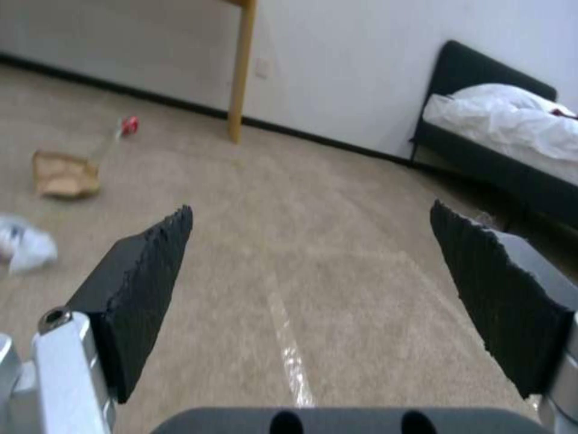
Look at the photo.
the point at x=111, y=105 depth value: 1.65 meters
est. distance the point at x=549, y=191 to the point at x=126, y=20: 2.57 meters
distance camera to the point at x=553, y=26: 2.64 meters
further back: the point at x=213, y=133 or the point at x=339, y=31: The point at x=339, y=31
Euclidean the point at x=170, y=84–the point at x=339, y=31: 1.22 meters
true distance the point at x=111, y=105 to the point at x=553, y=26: 3.61 meters
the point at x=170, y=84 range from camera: 1.95 meters
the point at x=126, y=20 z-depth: 1.79 meters
